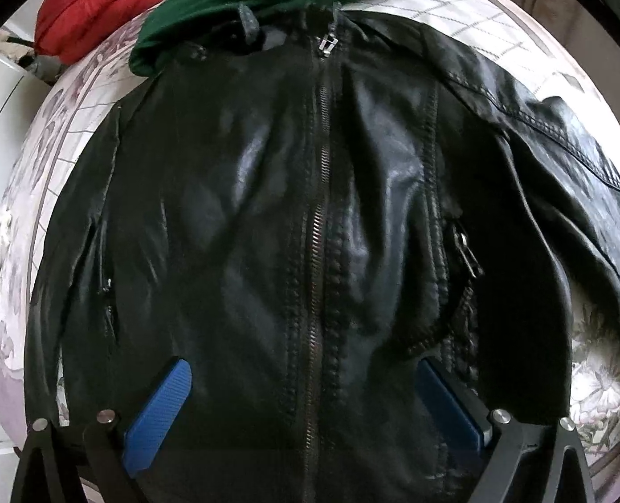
The distance from the camera to the surface at 439,219 is 157 mm.
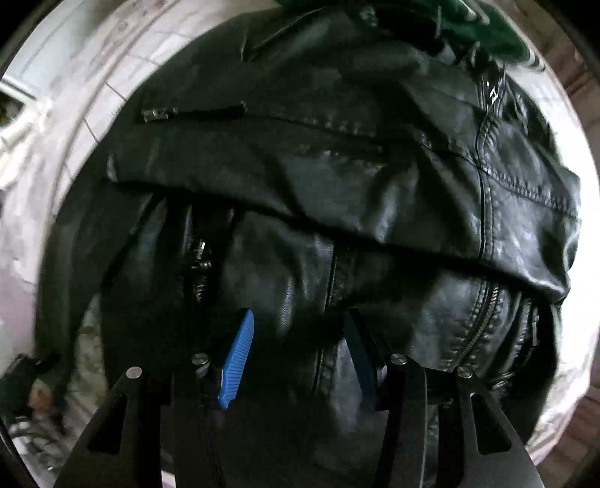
The distance from the camera to the surface at 463,298 is 110 mm.
